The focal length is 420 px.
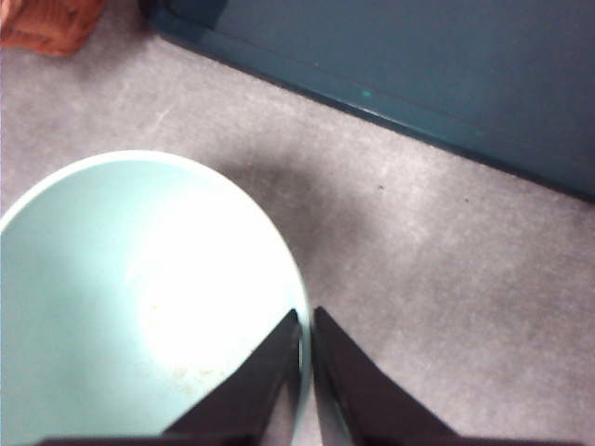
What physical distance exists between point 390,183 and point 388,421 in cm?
12.0

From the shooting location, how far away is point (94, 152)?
205mm

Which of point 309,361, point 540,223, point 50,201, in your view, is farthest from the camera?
point 540,223

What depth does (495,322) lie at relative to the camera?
6.31 inches

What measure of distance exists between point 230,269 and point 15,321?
78 mm

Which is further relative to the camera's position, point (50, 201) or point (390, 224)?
point (390, 224)

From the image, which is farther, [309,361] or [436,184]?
[436,184]

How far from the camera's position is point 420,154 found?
0.576ft

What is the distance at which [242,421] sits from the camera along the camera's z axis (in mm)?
70

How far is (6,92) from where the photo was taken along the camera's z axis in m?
0.221

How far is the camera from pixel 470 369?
0.522 feet

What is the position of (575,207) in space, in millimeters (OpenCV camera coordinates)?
(104, -5, 162)

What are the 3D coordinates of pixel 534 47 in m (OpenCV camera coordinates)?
(0.093, -0.071, 0.171)

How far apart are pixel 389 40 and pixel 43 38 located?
157 millimetres

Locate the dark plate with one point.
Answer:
(446, 84)

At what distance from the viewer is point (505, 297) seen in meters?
0.161

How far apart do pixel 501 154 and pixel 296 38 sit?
10.3 centimetres

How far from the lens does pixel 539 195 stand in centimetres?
16.5
